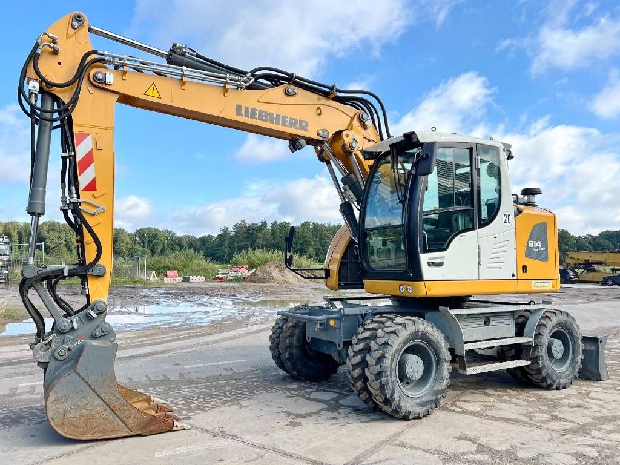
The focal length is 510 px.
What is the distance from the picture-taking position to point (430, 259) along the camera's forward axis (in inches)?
222

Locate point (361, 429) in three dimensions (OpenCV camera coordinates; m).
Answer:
(0.49, 1.88, 4.88)

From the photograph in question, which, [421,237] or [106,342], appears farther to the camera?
[421,237]

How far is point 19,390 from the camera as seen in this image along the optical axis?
6398 mm

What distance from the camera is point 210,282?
33.4 m

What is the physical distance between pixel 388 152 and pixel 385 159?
9cm

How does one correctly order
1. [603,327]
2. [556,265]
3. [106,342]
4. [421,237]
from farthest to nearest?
[603,327], [556,265], [421,237], [106,342]

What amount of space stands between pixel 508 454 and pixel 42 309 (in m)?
15.0

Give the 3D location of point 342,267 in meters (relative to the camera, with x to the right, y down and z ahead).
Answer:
(0.45, 0.49, 7.20)

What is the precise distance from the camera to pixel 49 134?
4.93 metres

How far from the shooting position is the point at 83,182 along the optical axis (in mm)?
5020

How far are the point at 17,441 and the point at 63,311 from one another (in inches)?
47.6

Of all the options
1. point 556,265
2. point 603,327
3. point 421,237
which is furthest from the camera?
point 603,327

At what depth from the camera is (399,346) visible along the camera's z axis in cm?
522

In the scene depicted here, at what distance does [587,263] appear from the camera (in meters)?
37.2

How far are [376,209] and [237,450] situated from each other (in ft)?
10.6

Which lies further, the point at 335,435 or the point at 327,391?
the point at 327,391

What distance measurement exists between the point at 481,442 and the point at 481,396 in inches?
68.0

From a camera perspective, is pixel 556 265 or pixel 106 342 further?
pixel 556 265

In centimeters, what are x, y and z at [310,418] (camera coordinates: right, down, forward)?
(1, 190, 522)

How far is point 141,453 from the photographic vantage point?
4.22 meters

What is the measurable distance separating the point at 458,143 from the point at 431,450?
3395 mm

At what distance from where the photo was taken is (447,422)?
5.10m
